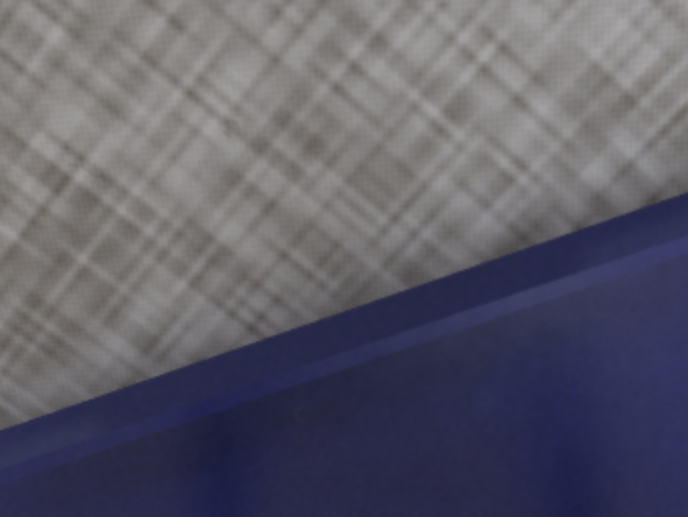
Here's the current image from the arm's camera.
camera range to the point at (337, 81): 11.4 centimetres
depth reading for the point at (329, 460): 12.9 centimetres
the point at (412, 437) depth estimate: 12.8 centimetres
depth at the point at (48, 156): 11.8 centimetres
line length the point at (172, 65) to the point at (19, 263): 3.4 centimetres
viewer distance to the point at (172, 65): 11.4 centimetres
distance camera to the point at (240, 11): 11.1 centimetres
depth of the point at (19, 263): 12.3 centimetres
